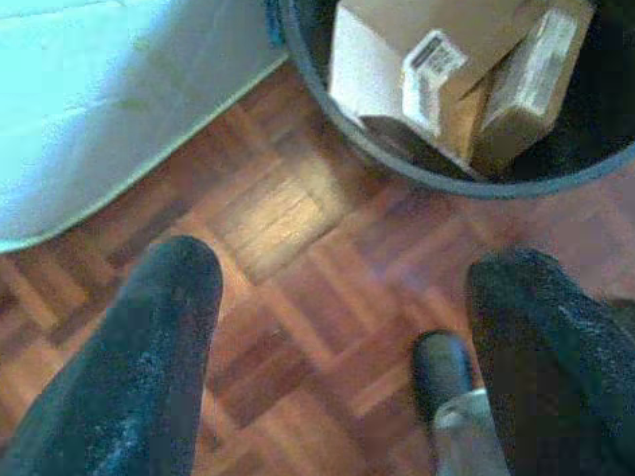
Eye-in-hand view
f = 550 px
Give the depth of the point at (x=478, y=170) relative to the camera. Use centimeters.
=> approximately 52.6 centimeters
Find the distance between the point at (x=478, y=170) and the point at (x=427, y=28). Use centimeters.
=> approximately 13.9 centimeters
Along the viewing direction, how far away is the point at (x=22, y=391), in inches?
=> approximately 26.8 inches
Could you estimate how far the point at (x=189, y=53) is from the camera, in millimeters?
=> approximately 484 millimeters
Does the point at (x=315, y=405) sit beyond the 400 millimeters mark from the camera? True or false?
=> true
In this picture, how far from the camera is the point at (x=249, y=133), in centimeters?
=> approximately 66.7 centimeters
